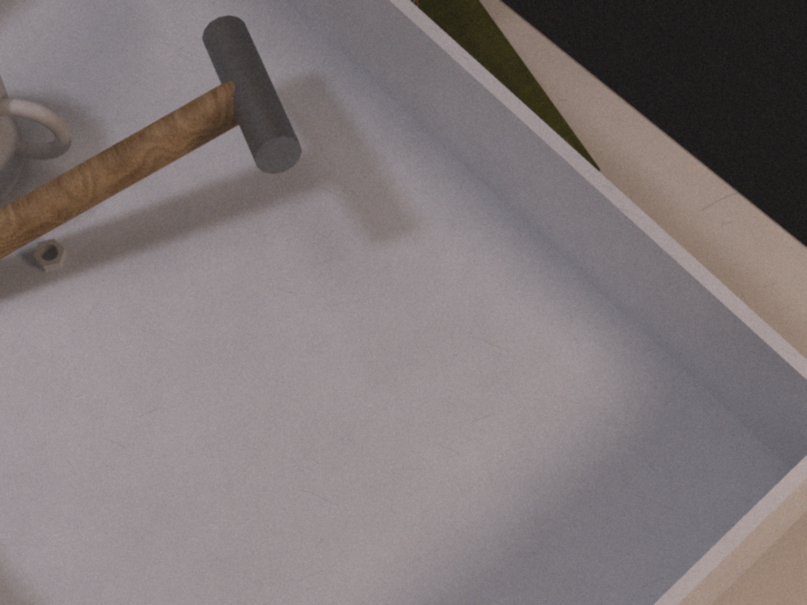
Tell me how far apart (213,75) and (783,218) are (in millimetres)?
1056

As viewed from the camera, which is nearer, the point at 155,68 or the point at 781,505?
the point at 781,505

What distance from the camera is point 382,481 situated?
125.6cm

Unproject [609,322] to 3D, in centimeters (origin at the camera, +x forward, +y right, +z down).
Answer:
(129.2, 11.9, 1.2)

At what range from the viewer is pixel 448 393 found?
1.28 metres

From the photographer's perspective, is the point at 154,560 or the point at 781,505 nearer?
the point at 781,505

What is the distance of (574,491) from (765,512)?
154mm

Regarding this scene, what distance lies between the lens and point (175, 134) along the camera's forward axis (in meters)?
1.25

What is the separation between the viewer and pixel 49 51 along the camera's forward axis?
1363mm

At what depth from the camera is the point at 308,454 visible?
4.142 feet

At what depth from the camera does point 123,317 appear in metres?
1.29

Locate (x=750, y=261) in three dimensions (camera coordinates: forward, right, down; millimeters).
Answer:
(1310, 204, -24)

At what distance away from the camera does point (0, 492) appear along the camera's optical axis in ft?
4.12

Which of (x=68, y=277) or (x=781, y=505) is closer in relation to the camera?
(x=781, y=505)

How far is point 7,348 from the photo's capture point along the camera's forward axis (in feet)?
4.23

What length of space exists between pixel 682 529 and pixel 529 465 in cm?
9.2

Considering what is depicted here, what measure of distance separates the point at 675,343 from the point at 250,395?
244 millimetres
